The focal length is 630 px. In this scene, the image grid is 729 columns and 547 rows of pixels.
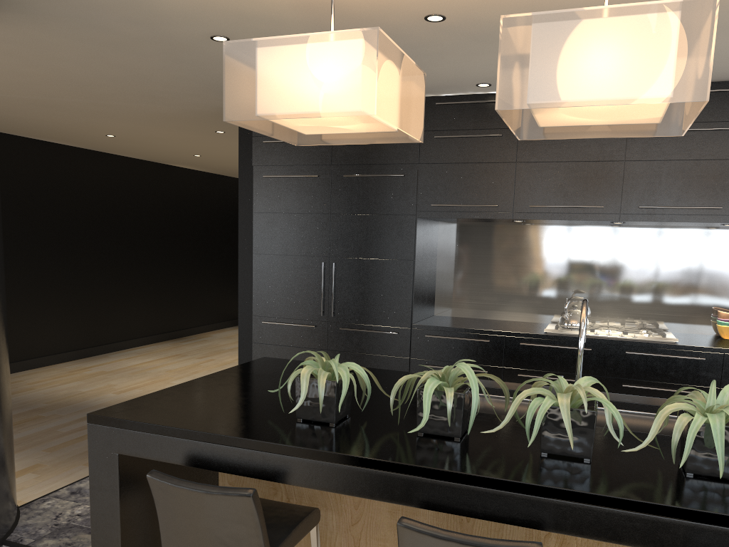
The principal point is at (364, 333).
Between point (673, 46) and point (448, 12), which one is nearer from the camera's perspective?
point (673, 46)

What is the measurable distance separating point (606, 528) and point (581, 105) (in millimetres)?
1111

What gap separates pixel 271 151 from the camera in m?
5.13

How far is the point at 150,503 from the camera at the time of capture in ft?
7.31

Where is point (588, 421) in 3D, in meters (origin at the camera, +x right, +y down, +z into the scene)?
(0.62, 0.24, 1.75)

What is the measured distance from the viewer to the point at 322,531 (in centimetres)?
249

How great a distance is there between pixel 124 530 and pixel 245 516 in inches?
22.8

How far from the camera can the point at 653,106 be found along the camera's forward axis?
182 centimetres

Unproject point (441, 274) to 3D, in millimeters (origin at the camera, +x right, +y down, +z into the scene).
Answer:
(666, -515, 5467)

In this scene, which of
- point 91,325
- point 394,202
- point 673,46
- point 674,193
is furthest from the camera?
point 91,325

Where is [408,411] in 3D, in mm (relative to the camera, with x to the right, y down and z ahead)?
(155, 275, 2232)

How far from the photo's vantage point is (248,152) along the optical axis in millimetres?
5218

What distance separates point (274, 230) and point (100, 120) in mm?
2361

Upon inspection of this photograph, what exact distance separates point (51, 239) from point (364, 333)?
4851mm

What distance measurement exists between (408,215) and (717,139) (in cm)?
210

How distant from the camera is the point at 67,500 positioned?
3.41m

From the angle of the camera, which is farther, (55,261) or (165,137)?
(55,261)

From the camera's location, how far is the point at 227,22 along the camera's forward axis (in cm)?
319

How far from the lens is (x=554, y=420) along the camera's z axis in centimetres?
178

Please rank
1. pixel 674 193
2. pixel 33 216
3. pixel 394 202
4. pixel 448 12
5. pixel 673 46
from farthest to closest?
pixel 33 216, pixel 394 202, pixel 674 193, pixel 448 12, pixel 673 46

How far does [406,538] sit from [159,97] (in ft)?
14.8

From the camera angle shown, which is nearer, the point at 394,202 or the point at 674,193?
the point at 674,193

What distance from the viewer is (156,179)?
9.47 metres
